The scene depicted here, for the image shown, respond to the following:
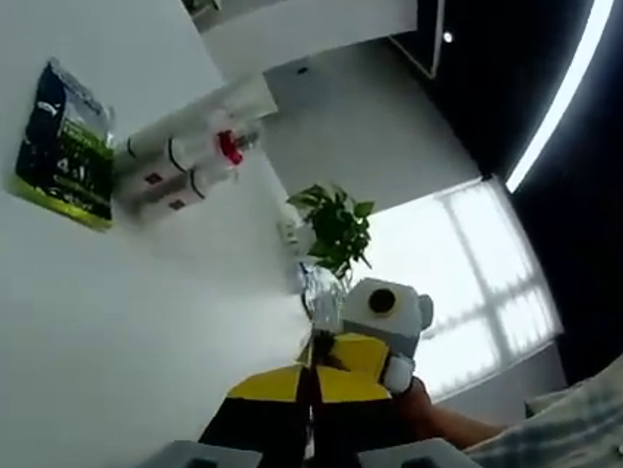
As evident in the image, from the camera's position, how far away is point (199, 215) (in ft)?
1.568

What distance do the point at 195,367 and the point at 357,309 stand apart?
0.664 feet

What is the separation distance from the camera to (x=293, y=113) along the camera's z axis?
3142 millimetres

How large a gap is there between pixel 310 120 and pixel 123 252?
307.3 cm

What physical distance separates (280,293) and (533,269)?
2611 millimetres

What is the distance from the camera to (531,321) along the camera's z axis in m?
2.186

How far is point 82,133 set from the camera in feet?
0.733

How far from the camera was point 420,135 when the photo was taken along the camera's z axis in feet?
9.417

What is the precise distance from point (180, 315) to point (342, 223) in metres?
0.868

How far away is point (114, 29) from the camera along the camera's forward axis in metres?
0.310

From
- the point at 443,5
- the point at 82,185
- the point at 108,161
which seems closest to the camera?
the point at 82,185

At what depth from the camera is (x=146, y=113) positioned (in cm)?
38.1

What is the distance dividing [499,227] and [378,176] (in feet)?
4.134

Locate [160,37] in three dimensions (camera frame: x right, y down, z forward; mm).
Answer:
(-312, -405, 488)

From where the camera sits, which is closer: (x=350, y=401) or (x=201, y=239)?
(x=350, y=401)

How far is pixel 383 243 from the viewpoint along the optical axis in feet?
8.594

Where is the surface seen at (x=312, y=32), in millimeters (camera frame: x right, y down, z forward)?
(16, -1843, 2410)

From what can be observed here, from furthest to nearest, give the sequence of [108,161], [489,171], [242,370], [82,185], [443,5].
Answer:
[489,171]
[443,5]
[242,370]
[108,161]
[82,185]

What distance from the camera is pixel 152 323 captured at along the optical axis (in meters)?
0.269

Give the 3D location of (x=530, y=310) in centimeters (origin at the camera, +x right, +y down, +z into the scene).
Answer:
(196.9, 70.2, 221.7)

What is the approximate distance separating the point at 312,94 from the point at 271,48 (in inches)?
32.56

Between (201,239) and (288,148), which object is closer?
(201,239)

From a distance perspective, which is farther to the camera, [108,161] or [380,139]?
[380,139]
